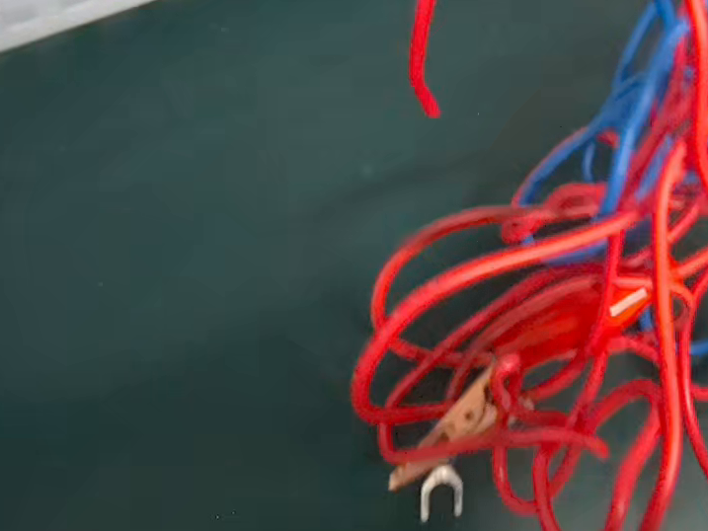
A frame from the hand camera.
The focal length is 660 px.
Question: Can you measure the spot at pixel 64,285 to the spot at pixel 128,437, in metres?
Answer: Approximately 0.034 metres.

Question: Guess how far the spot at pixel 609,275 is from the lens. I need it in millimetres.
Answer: Approximately 127 millimetres.

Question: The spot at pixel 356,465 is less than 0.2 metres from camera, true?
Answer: Yes.

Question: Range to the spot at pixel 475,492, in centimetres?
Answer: Approximately 15.3 centimetres.

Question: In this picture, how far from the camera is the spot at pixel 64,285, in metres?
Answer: Approximately 0.167 metres.

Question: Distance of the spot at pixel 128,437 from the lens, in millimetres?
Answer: Approximately 160 millimetres.

